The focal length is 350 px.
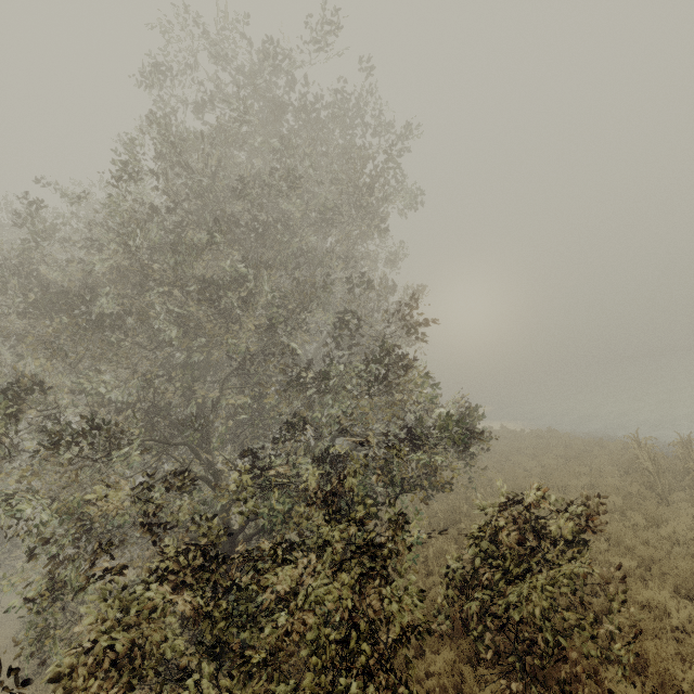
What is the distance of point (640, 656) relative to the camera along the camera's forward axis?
19.9 ft

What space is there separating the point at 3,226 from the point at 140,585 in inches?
686

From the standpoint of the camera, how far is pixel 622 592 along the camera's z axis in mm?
5383

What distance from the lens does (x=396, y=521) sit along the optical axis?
489 centimetres

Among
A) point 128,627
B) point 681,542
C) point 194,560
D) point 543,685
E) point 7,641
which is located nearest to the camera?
point 128,627

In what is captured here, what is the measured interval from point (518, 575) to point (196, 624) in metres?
4.81

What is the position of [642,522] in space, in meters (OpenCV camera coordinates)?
(8.14, 4.83, 9.56)

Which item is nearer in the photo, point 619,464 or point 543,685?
point 543,685

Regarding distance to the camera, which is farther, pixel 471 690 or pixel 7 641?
pixel 7 641

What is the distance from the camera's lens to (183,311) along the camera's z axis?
7.42m

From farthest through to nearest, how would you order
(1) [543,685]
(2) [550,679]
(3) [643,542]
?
(3) [643,542] → (1) [543,685] → (2) [550,679]

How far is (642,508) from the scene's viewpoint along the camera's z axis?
10.6 metres

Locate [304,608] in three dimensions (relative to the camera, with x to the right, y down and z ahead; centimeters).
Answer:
(-44, 270, 358)

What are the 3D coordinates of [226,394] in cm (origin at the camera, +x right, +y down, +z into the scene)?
(-312, 122, 895)

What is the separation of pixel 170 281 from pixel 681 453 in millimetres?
17746

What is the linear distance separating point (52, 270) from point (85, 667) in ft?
25.6

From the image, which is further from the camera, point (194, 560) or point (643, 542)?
point (643, 542)

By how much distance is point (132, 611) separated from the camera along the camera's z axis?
10.8 feet

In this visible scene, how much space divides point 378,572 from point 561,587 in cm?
397

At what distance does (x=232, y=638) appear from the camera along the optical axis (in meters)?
4.02

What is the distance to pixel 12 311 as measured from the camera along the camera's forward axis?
6.80 m
